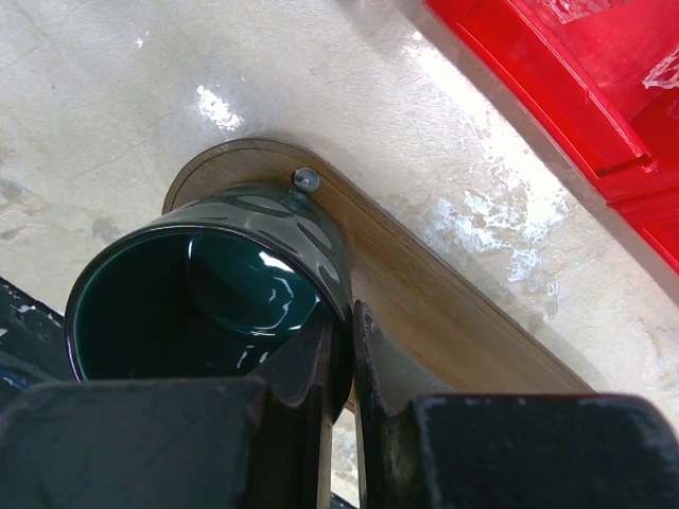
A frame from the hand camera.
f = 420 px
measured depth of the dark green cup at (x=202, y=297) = 18.2 centimetres
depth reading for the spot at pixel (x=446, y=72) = 19.5 centimetres
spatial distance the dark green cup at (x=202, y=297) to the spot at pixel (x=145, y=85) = 11.1 centimetres
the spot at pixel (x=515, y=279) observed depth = 23.5 centimetres
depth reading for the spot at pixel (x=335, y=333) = 12.1 centimetres
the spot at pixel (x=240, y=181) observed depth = 19.3 centimetres
